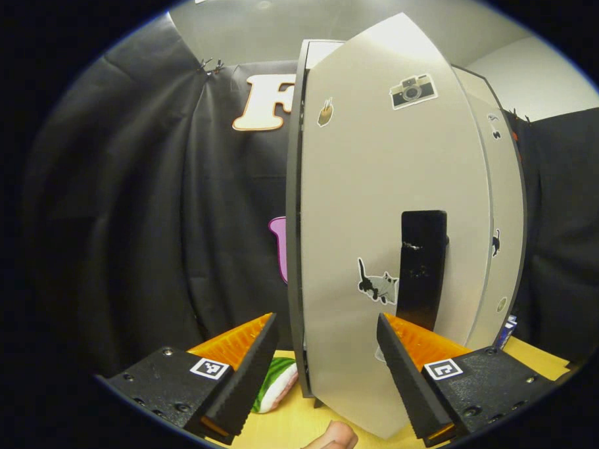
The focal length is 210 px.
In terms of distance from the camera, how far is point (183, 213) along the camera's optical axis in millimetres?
609

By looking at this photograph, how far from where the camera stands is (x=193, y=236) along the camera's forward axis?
621 mm

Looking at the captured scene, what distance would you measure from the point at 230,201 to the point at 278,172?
19.2 centimetres

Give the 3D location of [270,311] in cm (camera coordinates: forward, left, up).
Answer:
(69.1, 11.3, -35.3)

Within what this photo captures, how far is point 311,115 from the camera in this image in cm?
29.7

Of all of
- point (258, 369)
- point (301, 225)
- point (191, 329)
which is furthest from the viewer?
point (191, 329)

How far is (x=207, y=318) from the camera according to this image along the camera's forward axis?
605 millimetres

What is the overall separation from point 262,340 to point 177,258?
1.916 ft

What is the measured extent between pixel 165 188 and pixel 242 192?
0.854 ft

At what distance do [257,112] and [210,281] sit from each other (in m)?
0.67

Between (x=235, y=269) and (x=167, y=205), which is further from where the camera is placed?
(x=235, y=269)

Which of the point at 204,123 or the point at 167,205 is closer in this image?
the point at 167,205

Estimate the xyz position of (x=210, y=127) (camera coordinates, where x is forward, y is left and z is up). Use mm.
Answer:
(649, 340, 396)

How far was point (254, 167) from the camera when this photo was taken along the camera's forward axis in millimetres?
660

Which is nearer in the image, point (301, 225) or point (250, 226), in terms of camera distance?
point (301, 225)

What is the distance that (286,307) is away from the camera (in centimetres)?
69.5

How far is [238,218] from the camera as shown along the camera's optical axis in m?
0.68

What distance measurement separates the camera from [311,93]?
300 millimetres

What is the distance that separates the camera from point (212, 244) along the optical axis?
0.66 metres

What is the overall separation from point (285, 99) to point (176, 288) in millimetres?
792

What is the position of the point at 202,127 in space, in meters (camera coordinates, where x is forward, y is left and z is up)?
(0.643, 0.372, 0.398)

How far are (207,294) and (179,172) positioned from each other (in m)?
0.46

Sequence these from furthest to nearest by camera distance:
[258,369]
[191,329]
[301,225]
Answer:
[191,329] → [301,225] → [258,369]
